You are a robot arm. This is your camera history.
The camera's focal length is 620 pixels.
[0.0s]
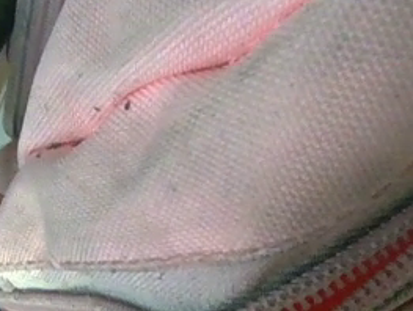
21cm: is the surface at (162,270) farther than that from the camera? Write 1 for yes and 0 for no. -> 0
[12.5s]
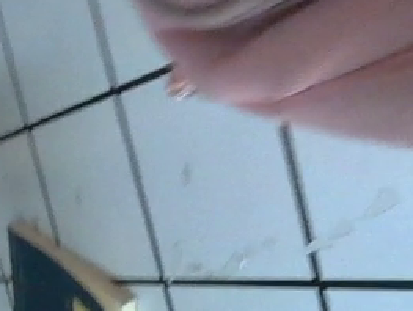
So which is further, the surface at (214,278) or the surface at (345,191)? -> surface at (214,278)
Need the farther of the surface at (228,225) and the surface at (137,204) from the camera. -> surface at (137,204)
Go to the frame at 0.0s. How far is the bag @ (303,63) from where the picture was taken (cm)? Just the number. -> 7.6
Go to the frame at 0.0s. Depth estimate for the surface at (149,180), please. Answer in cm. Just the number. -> 8.8
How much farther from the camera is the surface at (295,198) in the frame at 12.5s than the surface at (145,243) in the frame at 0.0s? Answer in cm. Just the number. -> 15.5
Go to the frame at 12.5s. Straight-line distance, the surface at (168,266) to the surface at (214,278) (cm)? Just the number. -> 3.2
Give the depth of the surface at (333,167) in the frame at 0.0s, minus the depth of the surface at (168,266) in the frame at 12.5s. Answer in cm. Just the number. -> -23.0
